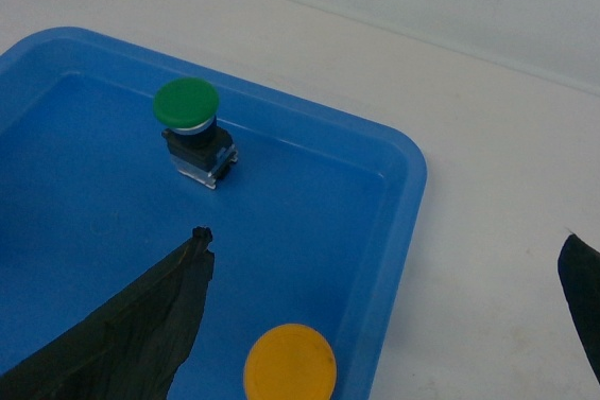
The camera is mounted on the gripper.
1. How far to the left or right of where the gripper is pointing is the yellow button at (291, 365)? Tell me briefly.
Just about 3 centimetres left.
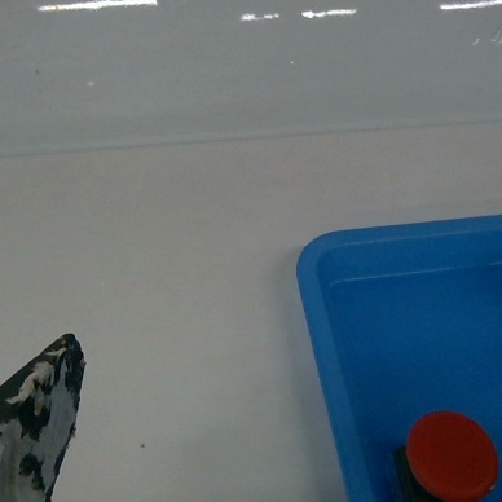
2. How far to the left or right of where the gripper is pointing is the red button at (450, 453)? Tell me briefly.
Just about 7 centimetres right.
